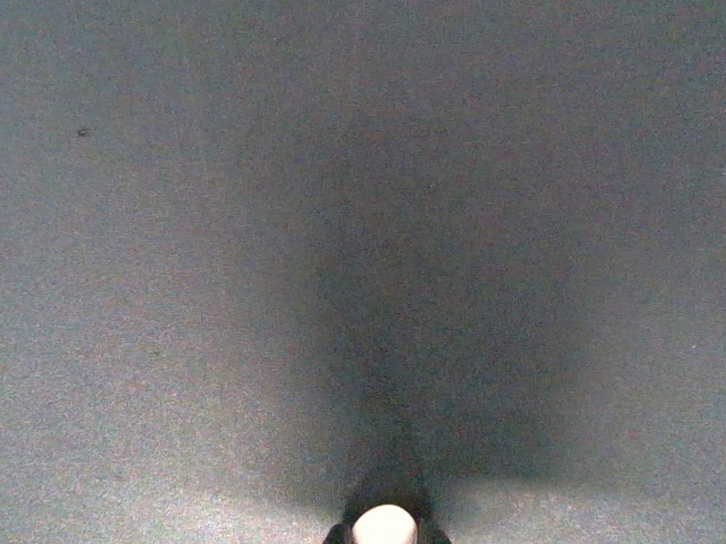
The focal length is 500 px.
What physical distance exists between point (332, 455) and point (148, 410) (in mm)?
41

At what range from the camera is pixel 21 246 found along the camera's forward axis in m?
0.109

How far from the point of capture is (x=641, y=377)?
101 mm

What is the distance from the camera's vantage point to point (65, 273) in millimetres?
108

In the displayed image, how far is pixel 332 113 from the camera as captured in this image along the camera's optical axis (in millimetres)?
101

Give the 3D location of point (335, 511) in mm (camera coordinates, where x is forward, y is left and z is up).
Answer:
(109, 6, -52)

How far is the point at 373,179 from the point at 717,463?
0.303ft

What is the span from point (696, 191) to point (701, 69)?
0.023 metres

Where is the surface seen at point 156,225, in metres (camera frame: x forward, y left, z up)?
(0.106, 0.043, 0.010)

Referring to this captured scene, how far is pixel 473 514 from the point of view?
106mm

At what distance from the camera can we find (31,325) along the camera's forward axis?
0.110 metres

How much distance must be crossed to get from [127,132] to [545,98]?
0.085m

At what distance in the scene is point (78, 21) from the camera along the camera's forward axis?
0.103m

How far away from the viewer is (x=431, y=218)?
101 mm

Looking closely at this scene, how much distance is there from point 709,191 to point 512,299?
0.144ft

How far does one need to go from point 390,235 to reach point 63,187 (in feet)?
0.229

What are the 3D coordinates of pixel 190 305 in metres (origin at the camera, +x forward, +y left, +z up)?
(0.107, 0.037, -0.007)

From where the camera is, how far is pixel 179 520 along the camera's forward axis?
11.2cm
